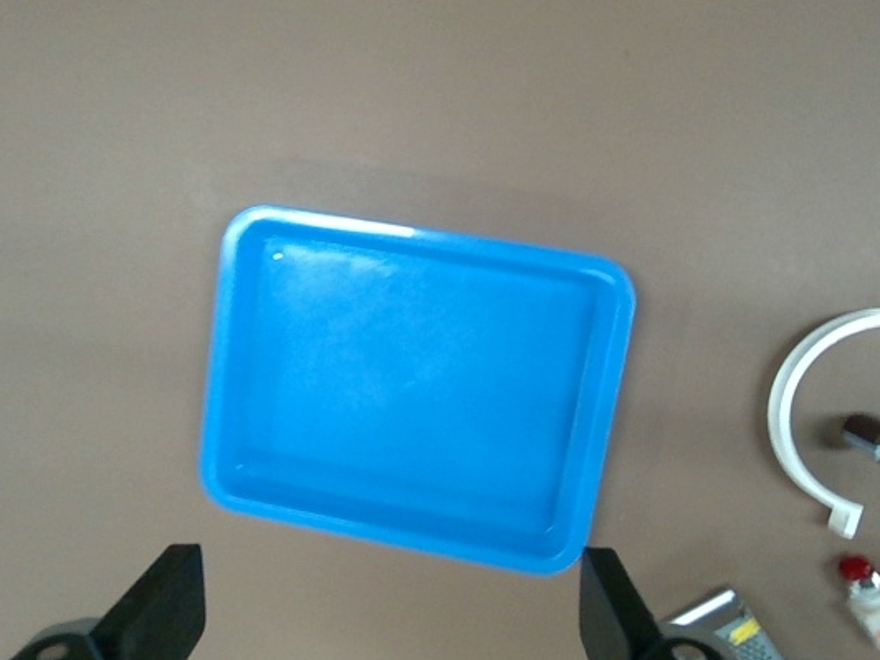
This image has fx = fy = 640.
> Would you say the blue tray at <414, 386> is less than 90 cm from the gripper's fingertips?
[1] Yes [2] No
[1]
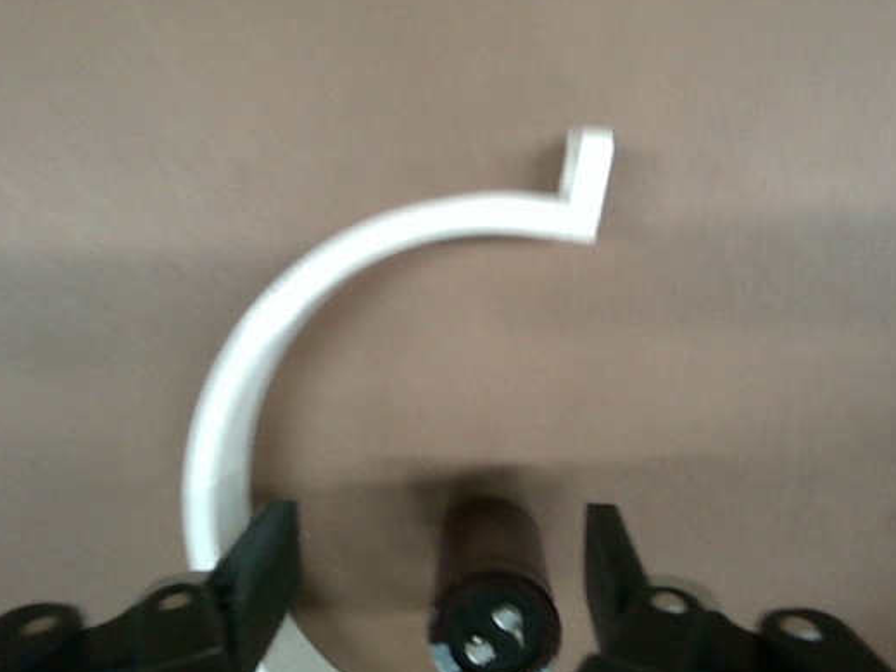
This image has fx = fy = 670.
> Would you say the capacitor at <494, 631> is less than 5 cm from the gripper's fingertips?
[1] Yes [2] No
[1]
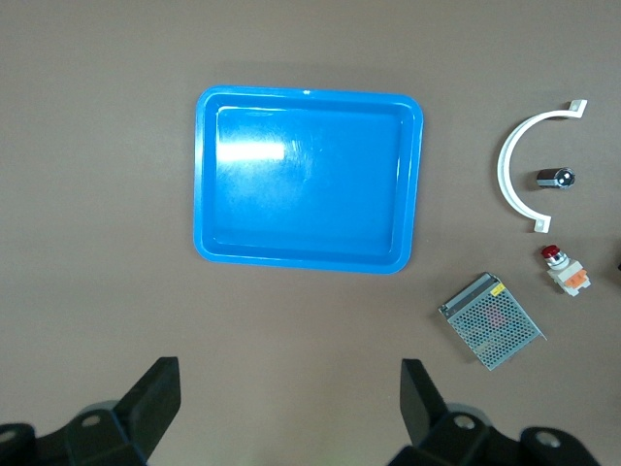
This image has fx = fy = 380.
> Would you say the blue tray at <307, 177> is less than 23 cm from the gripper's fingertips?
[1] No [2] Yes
[1]
